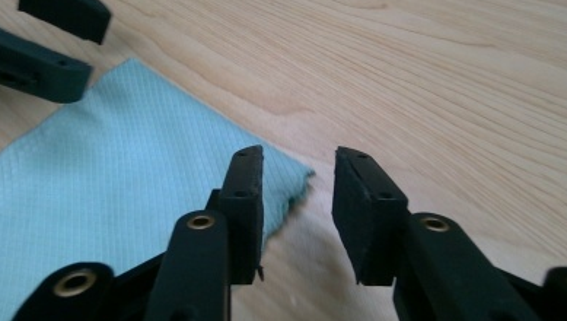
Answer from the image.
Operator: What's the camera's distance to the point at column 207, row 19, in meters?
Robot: 0.204m
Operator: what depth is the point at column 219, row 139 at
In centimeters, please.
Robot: 14.9cm
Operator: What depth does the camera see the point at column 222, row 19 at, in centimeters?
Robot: 20.3cm
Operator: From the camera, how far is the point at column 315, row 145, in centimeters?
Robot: 14.5cm
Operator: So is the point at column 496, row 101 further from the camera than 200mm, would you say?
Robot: No
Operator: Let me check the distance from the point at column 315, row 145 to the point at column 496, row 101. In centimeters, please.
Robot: 8.9cm
